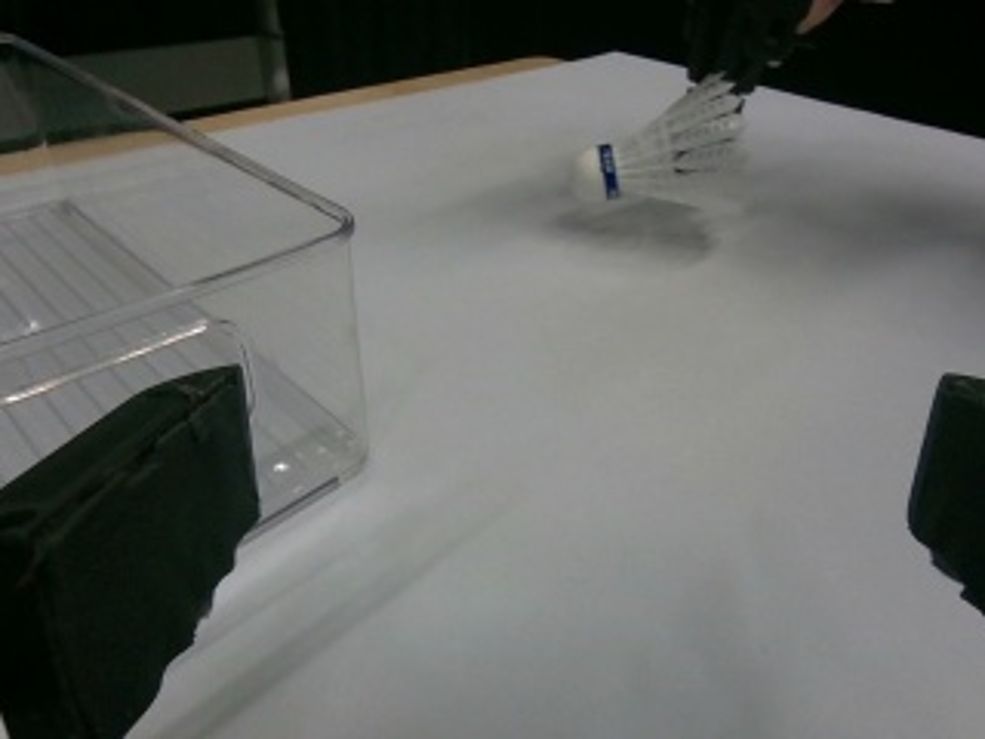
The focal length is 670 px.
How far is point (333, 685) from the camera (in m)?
0.15
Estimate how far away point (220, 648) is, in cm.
15.5
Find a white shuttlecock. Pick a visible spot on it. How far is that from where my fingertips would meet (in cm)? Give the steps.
Where the fingertips would meet: pixel (577, 414), depth ≈ 11.4 cm
White shuttlecock: pixel (684, 146), depth ≈ 30.2 cm
Ahead = object depth - fingertip depth = 30.2 - 11.4 = 18.8 cm
Right of the fingertips ≈ 6.5 cm
Down from the fingertips ≈ -10.9 cm
Straight-line distance = sqrt(ahead^2 + right^2 + down^2) = sqrt(18.8^2 + 6.5^2 + (-10.9)^2) = 22.7 cm
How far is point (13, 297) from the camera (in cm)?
26.2
